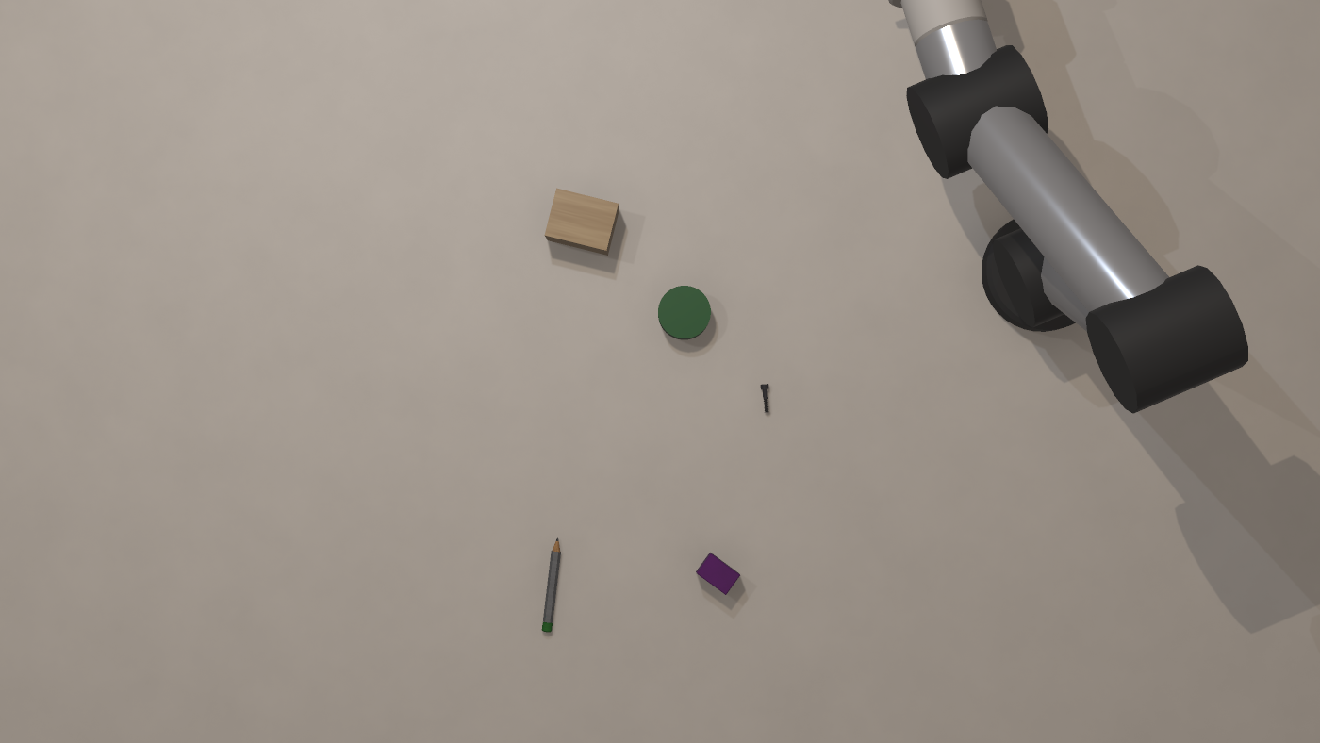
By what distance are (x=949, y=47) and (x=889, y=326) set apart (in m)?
0.29

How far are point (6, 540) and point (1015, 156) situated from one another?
97.8 cm

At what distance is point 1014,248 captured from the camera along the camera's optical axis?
159.9 centimetres

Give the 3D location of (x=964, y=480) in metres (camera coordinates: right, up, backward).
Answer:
(0.282, -0.101, -1.713)

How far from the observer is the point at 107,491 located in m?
1.71

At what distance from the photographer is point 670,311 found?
66.64 inches

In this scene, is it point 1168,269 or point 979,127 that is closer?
point 979,127

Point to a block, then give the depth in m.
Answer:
(582, 222), 1.678 m

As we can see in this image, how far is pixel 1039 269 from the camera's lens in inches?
62.53

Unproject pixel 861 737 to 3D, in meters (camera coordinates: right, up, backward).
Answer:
(0.186, -0.338, -1.704)

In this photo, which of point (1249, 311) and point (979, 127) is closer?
point (979, 127)

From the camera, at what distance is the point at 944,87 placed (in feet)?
5.03

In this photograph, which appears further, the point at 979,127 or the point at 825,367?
the point at 825,367

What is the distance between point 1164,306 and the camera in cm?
138.2

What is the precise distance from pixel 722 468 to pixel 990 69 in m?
0.44

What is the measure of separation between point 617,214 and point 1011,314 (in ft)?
1.22

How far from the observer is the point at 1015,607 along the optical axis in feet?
5.61

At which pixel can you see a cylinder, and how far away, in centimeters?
(684, 312), 169.2 centimeters

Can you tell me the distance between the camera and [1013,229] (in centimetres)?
168.7
